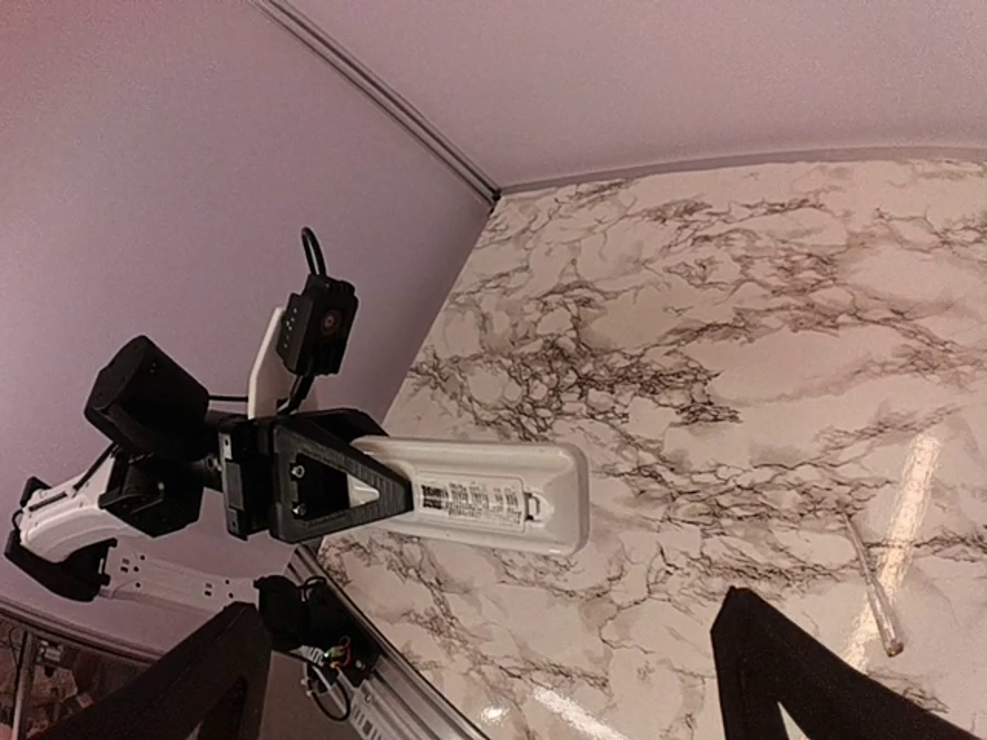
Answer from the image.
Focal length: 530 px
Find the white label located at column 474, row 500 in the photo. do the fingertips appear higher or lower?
In the photo, the fingertips appear lower than the white label located at column 474, row 500.
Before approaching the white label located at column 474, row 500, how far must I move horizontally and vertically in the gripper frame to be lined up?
Go 0.5 cm to the left and 6.5 cm down.
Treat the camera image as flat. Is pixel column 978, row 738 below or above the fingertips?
In the camera image, pixel column 978, row 738 is below the fingertips.
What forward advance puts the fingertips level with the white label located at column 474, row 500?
I'd say 11.5 cm.
